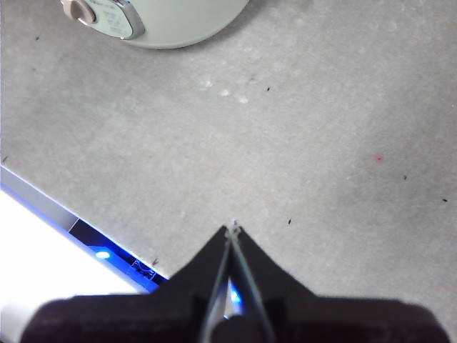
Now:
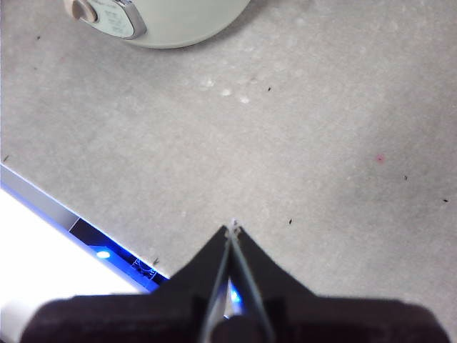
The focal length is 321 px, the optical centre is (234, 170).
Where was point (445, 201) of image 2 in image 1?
[445, 200]
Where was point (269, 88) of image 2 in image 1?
[268, 88]
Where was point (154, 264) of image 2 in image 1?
[153, 265]
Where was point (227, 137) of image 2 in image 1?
[226, 137]
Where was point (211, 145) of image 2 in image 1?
[210, 145]
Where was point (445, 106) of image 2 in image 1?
[445, 105]
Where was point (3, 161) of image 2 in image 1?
[2, 161]
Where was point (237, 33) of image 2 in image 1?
[236, 33]
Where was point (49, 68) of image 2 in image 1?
[48, 69]
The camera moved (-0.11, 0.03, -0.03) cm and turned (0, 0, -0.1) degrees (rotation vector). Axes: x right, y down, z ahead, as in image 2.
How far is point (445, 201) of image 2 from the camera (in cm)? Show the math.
Match in image 1: (445, 200)
Lens distortion: small
With the camera's turn undone = (445, 200) rotated by (0, 0, 0.1) degrees = (445, 200)
Parallax in y = 200 - 201 = -1 px, too small to triangulate
Estimated depth: about 38.5 cm
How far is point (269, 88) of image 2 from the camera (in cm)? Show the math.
Match in image 1: (268, 88)
Lens distortion: small
With the camera's turn undone = (268, 88) rotated by (0, 0, 0.1) degrees = (268, 88)
Parallax in x = 268 - 269 = -1 px, too small to triangulate
Estimated depth: about 40.8 cm
